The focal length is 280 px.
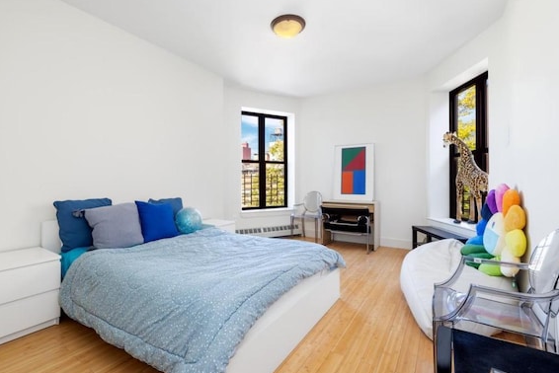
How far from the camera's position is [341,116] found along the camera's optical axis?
17.1ft

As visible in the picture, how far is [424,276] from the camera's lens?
2412 mm

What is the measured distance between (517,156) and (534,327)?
1.48 meters

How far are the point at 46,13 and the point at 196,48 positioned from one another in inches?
58.2

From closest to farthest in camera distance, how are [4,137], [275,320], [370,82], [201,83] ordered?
[275,320] → [4,137] → [201,83] → [370,82]

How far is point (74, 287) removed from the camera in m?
1.98

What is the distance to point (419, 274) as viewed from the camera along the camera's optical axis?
2.45 m

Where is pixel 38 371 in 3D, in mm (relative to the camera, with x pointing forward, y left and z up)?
(1606, 1438, -1101)

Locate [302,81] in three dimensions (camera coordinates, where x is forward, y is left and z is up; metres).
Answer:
(4.55, -0.38, 1.74)

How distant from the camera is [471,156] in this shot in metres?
3.52

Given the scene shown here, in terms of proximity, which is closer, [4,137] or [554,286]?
[554,286]

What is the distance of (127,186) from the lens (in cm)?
304

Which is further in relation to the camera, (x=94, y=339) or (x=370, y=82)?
(x=370, y=82)

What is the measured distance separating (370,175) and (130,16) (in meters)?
4.07

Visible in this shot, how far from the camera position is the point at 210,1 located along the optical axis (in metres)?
2.47

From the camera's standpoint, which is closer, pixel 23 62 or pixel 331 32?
pixel 23 62

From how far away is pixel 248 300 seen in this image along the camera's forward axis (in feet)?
4.91

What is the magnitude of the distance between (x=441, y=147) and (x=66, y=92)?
478cm

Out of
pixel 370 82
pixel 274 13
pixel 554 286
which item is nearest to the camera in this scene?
pixel 554 286

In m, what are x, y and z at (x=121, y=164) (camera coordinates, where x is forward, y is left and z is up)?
(2.98, 1.75, 0.25)

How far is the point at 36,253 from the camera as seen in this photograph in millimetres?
2131

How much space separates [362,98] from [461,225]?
2.60 m

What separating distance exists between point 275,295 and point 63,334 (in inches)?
65.4
